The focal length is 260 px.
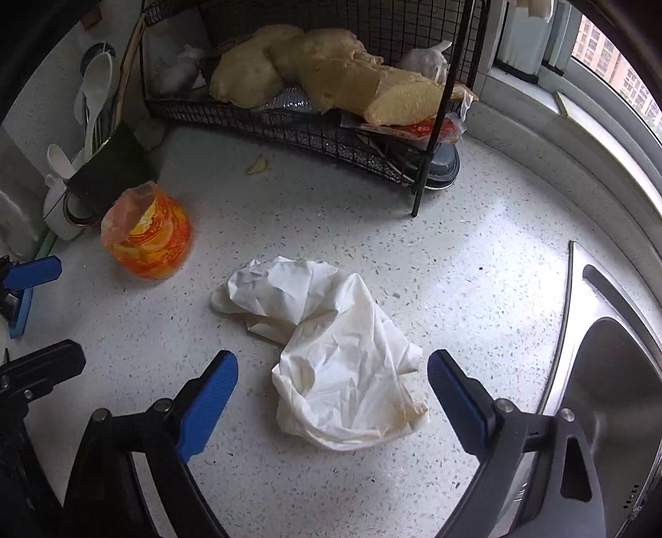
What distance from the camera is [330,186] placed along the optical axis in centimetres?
18.9

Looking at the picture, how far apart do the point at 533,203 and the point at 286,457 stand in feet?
0.967

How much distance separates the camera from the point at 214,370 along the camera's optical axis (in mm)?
93

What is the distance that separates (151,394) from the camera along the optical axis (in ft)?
0.437

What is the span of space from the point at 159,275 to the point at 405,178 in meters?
0.193

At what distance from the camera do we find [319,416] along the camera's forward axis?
3.93 inches

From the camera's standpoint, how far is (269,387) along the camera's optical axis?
13.6 cm

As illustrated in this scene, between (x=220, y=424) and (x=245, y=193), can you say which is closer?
(x=220, y=424)

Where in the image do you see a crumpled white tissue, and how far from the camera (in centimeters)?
(331, 356), 11.3 centimeters

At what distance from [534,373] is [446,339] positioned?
80mm

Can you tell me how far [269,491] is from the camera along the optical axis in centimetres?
11.0

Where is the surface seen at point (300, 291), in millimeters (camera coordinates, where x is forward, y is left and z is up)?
(127, 17, -5)

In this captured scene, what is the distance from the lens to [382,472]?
11.4 centimetres

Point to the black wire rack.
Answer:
[314,128]

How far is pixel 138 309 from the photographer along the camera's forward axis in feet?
0.519

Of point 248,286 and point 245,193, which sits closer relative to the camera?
point 248,286

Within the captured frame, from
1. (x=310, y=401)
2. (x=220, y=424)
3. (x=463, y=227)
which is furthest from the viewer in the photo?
(x=463, y=227)

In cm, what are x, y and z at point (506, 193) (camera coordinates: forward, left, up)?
(18.3, -16.1, 8.2)

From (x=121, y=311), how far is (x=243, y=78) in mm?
213

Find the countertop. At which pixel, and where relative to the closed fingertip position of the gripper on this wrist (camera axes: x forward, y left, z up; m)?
[331, 215], offset (0.048, 0.003, 0.084)
